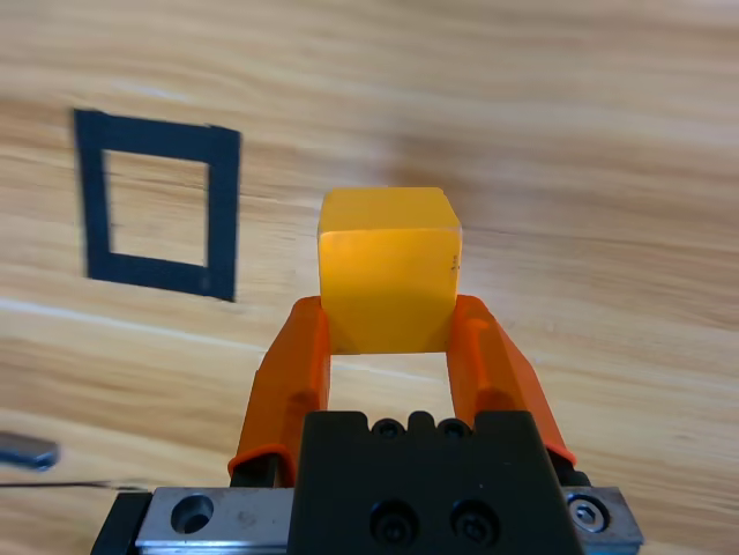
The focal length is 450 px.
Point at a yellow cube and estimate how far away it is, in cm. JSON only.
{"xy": [388, 242], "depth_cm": 12.5}
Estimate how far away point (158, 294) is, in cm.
28.8
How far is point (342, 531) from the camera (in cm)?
6.3
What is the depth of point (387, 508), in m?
0.068
